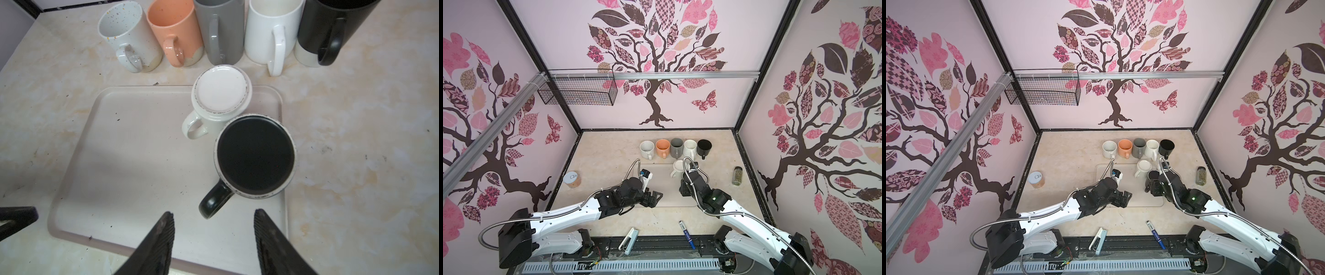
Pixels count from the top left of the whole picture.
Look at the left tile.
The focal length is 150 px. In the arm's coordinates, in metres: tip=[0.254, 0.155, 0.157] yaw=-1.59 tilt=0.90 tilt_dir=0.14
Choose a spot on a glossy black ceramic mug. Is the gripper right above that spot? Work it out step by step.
Glossy black ceramic mug: at (255, 157)
Going straight down, the gripper lands at: (231, 210)
Gap right in the picture ≈ 0.034 m
Gap up in the picture ≈ 0.046 m
Picture right, in the arm's axes = (cos(yaw), sin(yaw)) = (cos(-1.59), sin(-1.59)) = (-0.019, -1.000)
Picture up, in the arm's axes = (-sin(yaw), cos(yaw)) = (1.000, -0.019)
Move = gap right * picture right + gap up * picture up = 0.034 * (-0.019, -1.000) + 0.046 * (1.000, -0.019) = (0.045, -0.035) m
Target = tip + move = (0.254, 0.155) + (0.045, -0.035) = (0.299, 0.120) m
Distance to move = sqrt(0.045^2 + (-0.035)^2) = 0.057 m
Lined up (within 0.02 m)? 0.057 >= 0.02, so no
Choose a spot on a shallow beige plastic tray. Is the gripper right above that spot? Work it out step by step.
Shallow beige plastic tray: at (131, 155)
Going straight down, the gripper lands at: (231, 210)
Gap right in the picture ≈ -0.180 m
Gap up in the picture ≈ 0.086 m
Picture right, in the arm's axes = (cos(yaw), sin(yaw)) = (cos(-1.59), sin(-1.59)) = (-0.019, -1.000)
Picture up, in the arm's axes = (-sin(yaw), cos(yaw)) = (1.000, -0.019)
Move = gap right * picture right + gap up * picture up = -0.180 * (-0.019, -1.000) + 0.086 * (1.000, -0.019) = (0.089, 0.178) m
Target = tip + move = (0.254, 0.155) + (0.089, 0.178) = (0.343, 0.333) m
Distance to move = sqrt(0.089^2 + 0.178^2) = 0.199 m
Lined up (within 0.02 m)? 0.199 >= 0.02, so no
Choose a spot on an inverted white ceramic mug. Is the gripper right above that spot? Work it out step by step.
Inverted white ceramic mug: at (222, 93)
Going straight down, the gripper lands at: (231, 210)
Gap right in the picture ≈ 0.004 m
Gap up in the picture ≈ 0.129 m
Picture right, in the arm's axes = (cos(yaw), sin(yaw)) = (cos(-1.59), sin(-1.59)) = (-0.019, -1.000)
Picture up, in the arm's axes = (-sin(yaw), cos(yaw)) = (1.000, -0.019)
Move = gap right * picture right + gap up * picture up = 0.004 * (-0.019, -1.000) + 0.129 * (1.000, -0.019) = (0.129, -0.006) m
Target = tip + move = (0.254, 0.155) + (0.129, -0.006) = (0.383, 0.149) m
Distance to move = sqrt(0.129^2 + (-0.006)^2) = 0.129 m
Lined up (within 0.02 m)? 0.129 >= 0.02, so no
